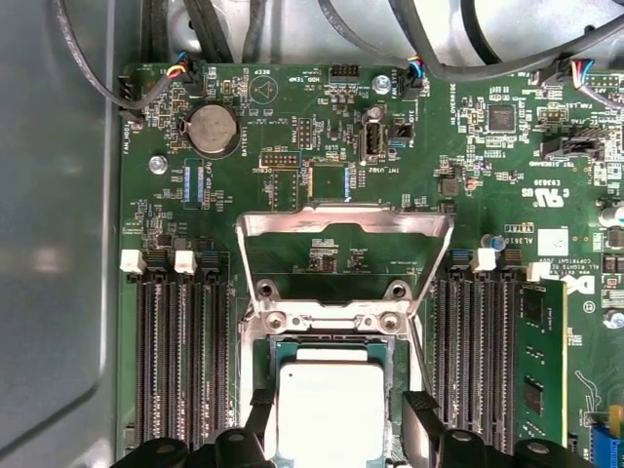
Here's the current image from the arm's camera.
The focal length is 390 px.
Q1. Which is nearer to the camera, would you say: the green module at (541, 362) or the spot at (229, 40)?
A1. The green module at (541, 362).

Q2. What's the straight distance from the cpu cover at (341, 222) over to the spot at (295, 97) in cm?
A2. About 5.7 centimeters.

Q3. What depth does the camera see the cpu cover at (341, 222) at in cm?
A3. About 16.4 centimeters.

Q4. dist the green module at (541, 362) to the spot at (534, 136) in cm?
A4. About 9.3 centimeters.

